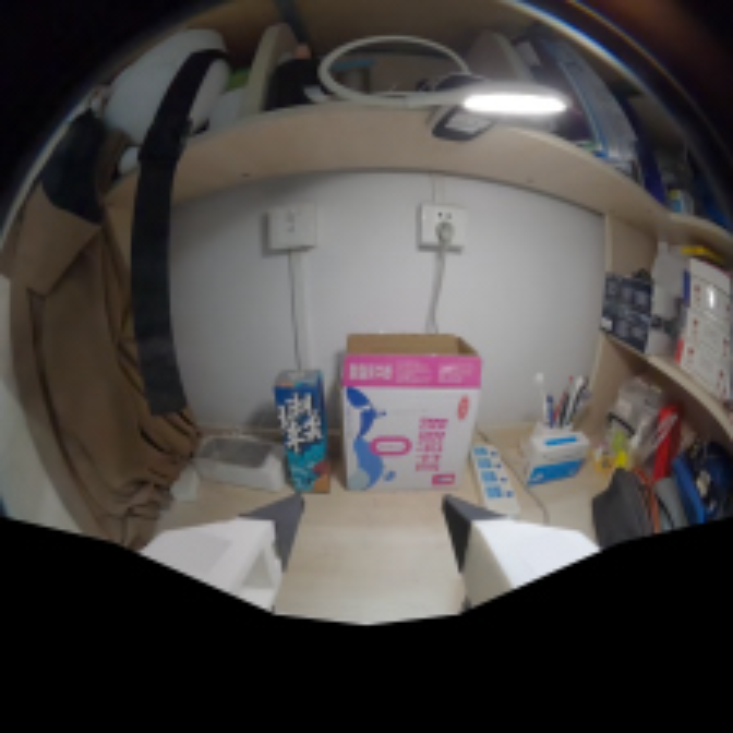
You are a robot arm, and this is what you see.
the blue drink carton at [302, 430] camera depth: 18.1in
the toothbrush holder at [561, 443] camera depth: 18.2in
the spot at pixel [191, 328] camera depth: 23.7in
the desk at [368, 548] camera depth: 15.6in
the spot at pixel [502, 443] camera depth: 24.8in
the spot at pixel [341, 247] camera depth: 21.1in
